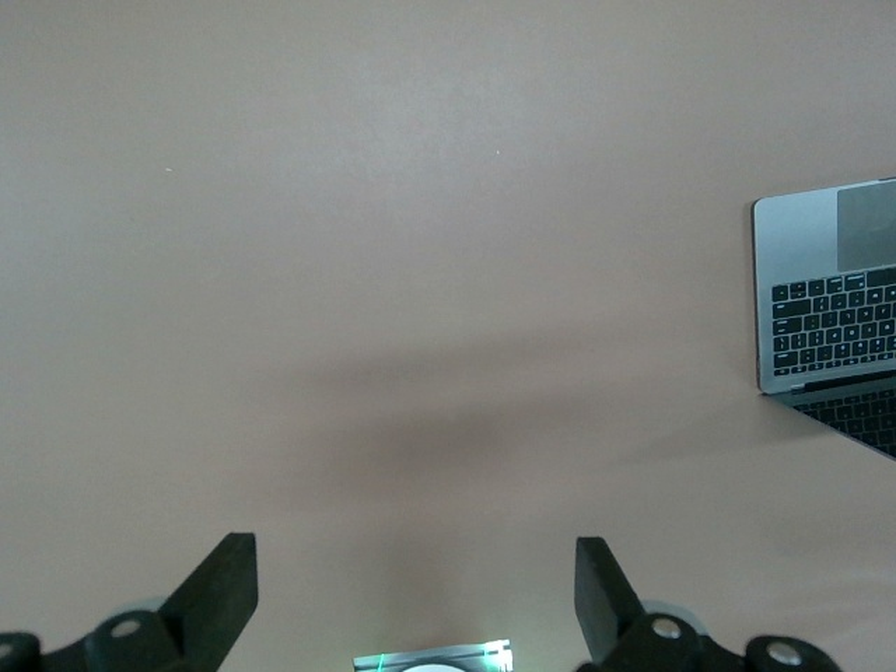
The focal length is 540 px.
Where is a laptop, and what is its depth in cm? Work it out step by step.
Location: (822, 241)
Opposite edges: (824, 189), (824, 422)
Size in the image = 422 - 189 = 233 px
Actual size: about 23.5 cm
Depth = focal length * actual size / size in the image = 540 * 23.5 / 233 = 54.5 cm
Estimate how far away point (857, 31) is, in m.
0.520
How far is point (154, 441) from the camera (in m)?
0.600
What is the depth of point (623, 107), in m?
0.531
